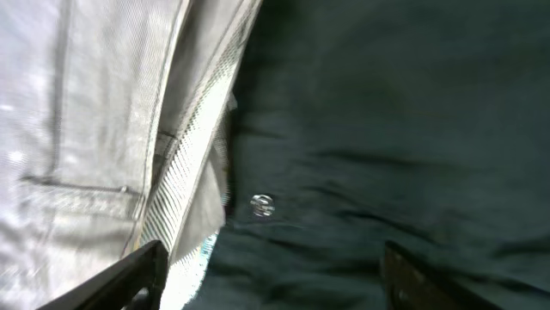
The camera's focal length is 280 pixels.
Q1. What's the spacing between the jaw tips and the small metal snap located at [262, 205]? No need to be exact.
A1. Around 11 centimetres

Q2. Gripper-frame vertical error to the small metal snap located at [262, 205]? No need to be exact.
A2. 5 centimetres down

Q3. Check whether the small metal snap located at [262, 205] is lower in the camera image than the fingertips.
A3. No

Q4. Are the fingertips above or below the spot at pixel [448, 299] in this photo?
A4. Above

